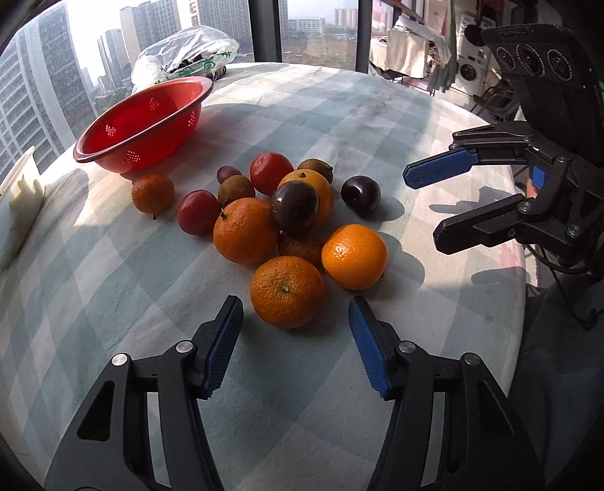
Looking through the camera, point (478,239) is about 8.6 centimetres away.
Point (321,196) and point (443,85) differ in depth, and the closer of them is point (321,196).
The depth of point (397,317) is 12.0 centimetres.
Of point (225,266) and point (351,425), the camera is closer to point (351,425).
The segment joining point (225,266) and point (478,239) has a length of 14.3 centimetres.
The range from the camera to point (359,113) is 25.9 centimetres.
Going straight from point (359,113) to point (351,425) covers 31.3 centimetres.
